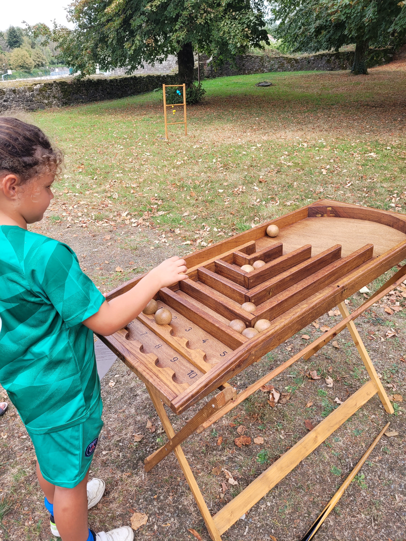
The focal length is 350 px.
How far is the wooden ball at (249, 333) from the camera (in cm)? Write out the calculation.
Endpoints: (241, 332), (259, 332)
Real size ≈ 8.3 cm
Size in the image = 259 - 241 = 18 px
Depth = focal length × real size / size in the image = 350 × 8.3 / 18 = 161.4 cm
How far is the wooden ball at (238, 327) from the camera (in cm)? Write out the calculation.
Endpoints: (231, 320), (244, 329)
Real size ≈ 7.6 cm
Size in the image = √((244 - 231)² + (329 - 320)²) = 16 px
Depth = focal length × real size / size in the image = 350 × 7.6 / 16 = 166.2 cm
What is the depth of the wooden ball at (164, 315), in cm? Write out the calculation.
Endpoints: (154, 316), (172, 316)
Real size ≈ 8.7 cm
Size in the image = 172 - 154 = 18 px
Depth = focal length × real size / size in the image = 350 × 8.7 / 18 = 169.2 cm
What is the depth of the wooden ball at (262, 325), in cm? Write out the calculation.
Endpoints: (254, 329), (269, 320)
Real size ≈ 8.0 cm
Size in the image = √((269 - 254)² + (329 - 320)²) = 17 px
Depth = focal length × real size / size in the image = 350 × 8.0 / 17 = 164.7 cm
